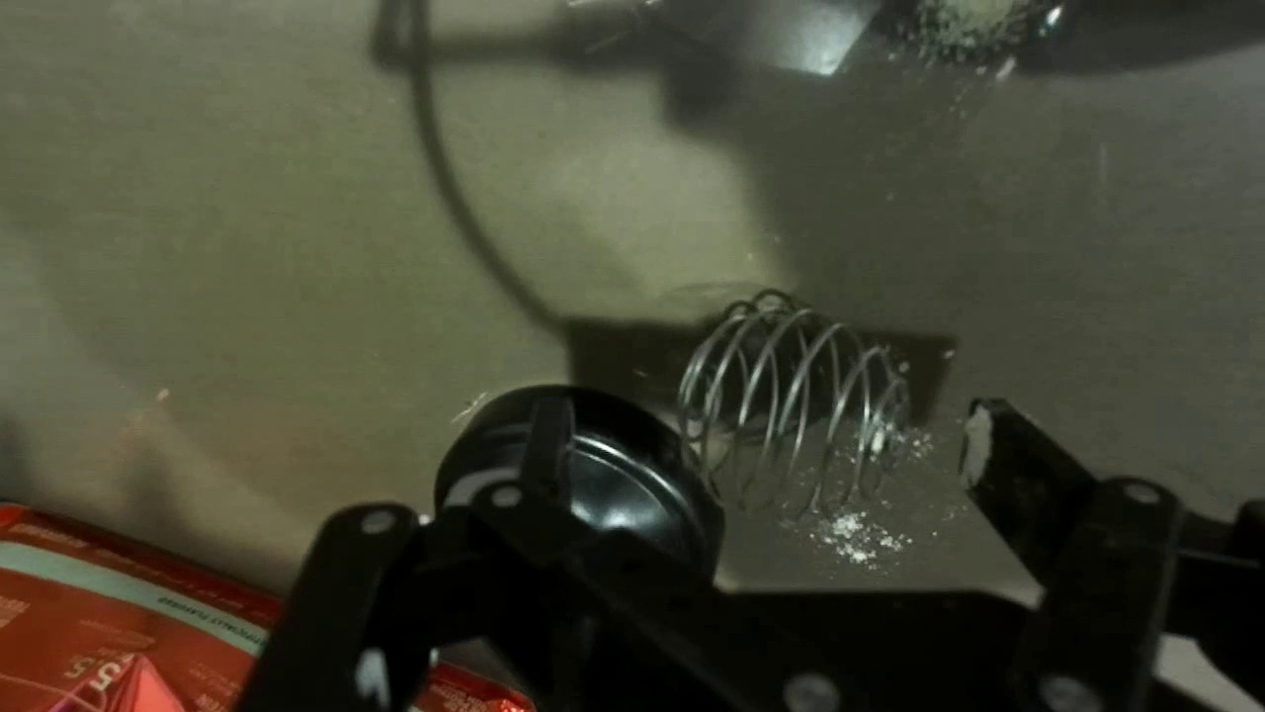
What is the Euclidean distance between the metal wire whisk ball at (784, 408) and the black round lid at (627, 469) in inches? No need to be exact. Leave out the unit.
2
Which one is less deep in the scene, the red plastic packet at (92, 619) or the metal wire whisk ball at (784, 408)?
metal wire whisk ball
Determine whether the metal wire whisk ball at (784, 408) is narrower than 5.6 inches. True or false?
true
